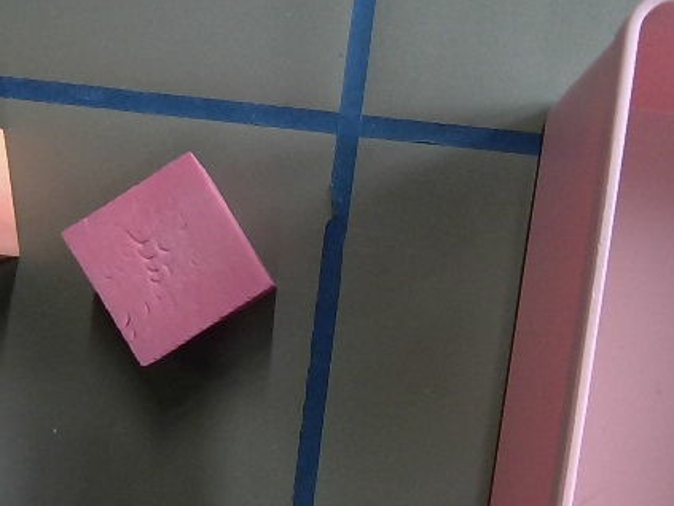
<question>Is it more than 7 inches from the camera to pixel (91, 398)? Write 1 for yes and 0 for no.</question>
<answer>1</answer>
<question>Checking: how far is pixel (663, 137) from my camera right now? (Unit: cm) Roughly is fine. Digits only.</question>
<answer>35</answer>
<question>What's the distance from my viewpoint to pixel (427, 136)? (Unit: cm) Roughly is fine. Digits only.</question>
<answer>34</answer>
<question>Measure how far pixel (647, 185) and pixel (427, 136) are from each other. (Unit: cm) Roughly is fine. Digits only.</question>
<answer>10</answer>
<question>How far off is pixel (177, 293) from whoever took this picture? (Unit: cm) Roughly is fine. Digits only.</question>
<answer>28</answer>
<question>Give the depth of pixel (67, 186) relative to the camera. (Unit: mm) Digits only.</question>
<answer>334</answer>
